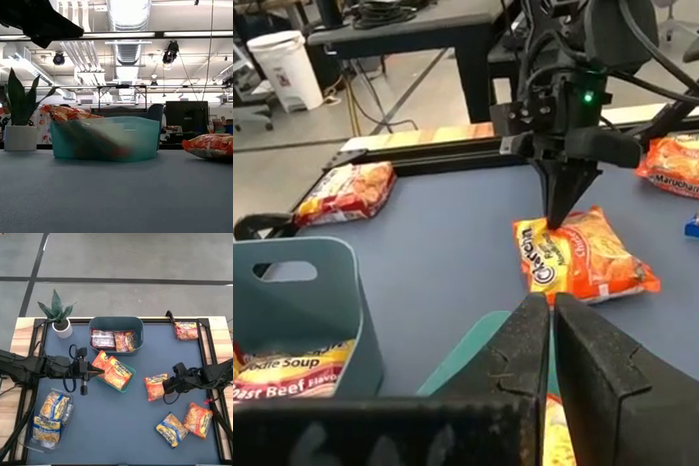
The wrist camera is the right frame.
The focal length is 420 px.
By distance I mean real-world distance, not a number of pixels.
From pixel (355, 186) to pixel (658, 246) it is 16.1 in.
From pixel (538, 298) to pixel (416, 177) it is 22.8 in.
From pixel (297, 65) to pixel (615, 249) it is 156.5 in.
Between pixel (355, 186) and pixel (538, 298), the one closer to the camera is pixel (538, 298).
